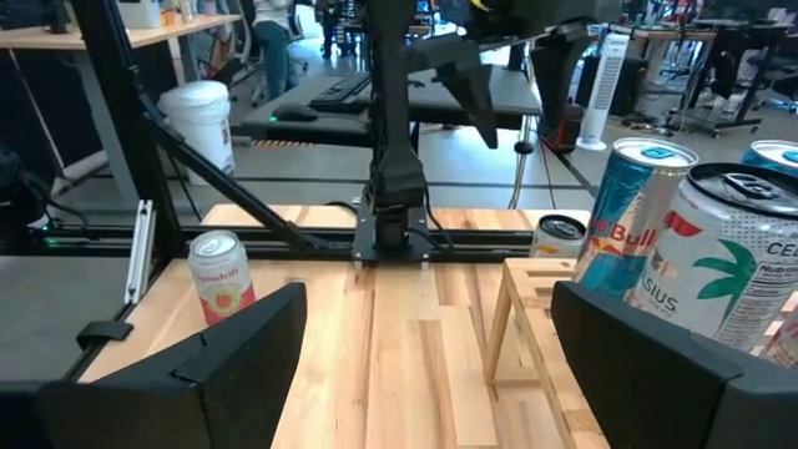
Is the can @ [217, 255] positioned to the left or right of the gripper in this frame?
left
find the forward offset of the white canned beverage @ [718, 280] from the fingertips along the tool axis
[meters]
0.063
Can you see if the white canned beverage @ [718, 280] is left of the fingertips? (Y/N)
N.
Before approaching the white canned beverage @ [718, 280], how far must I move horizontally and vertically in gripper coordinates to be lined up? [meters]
right: 0.133; down: 0.029
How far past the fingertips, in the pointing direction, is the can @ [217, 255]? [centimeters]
33.3
